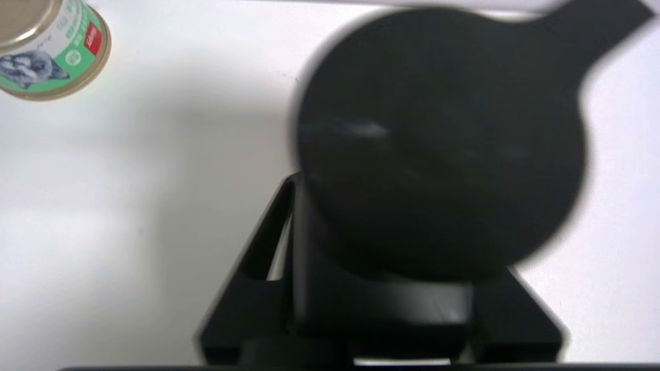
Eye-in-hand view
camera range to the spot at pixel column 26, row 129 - 7.3 in.
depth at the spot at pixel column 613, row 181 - 7.7 in.
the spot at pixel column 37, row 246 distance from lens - 6.7 in.
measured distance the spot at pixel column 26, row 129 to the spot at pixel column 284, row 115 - 5.8 in.
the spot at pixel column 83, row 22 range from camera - 6.7 in.
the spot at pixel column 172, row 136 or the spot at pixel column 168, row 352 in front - The spot at pixel column 168, row 352.
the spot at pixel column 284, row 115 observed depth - 7.7 in.
